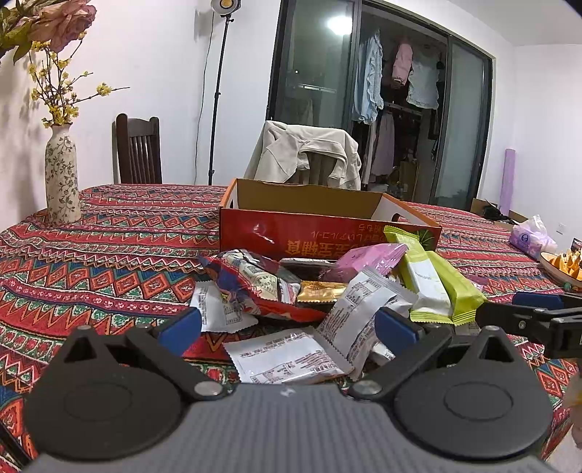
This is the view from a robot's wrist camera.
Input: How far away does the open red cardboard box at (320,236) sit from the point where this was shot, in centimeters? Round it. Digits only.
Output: 35
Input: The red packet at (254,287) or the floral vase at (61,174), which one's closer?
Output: red packet
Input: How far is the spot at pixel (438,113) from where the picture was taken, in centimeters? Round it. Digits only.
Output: 279
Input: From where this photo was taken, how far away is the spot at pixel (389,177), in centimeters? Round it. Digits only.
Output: 389
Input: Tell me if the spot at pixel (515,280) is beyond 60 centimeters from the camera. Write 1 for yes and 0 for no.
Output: 0
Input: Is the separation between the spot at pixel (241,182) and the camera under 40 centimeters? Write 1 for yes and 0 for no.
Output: 0
